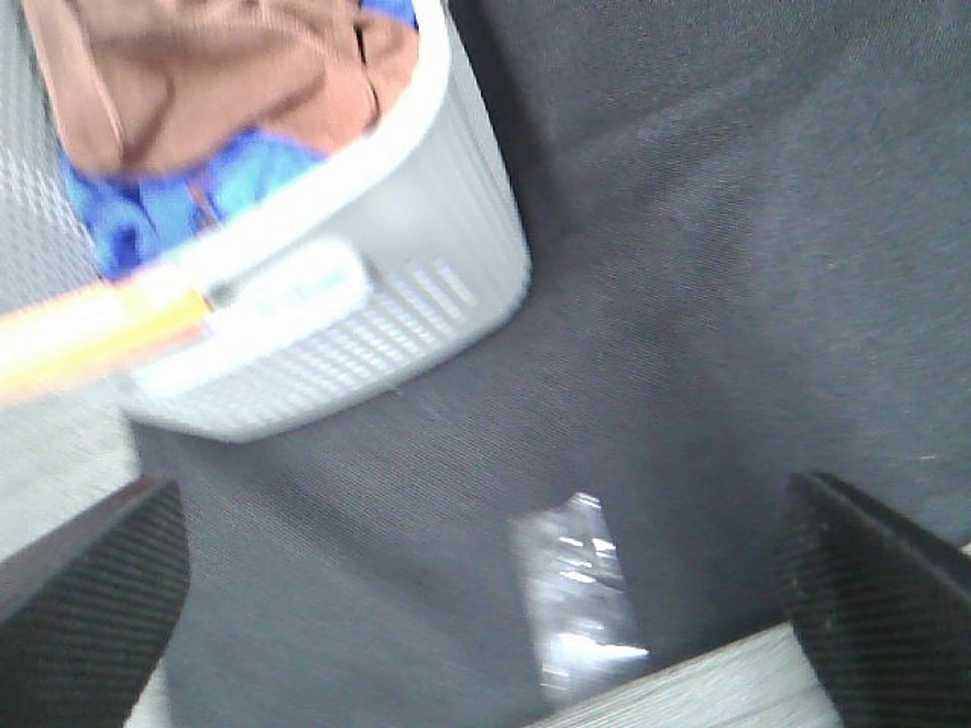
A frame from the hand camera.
- gripper translation to the brown terry towel at (x=226, y=76) (mm): 143 left, 55 up, 362 forward
- the white perforated basket at (x=442, y=287) lateral displacement (mm): 16 left
- the white perforated basket at (x=442, y=287) depth from viewpoint (mm): 357
